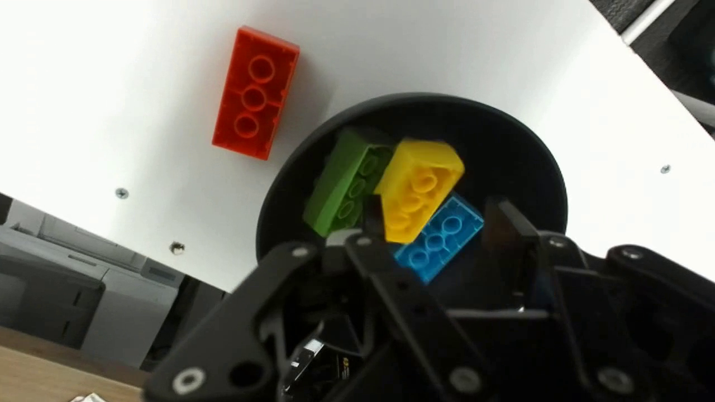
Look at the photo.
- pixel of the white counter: x=84, y=84
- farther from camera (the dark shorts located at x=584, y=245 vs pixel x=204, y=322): Not in frame
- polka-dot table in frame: No
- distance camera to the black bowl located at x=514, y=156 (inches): 9.0
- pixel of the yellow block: x=419, y=187
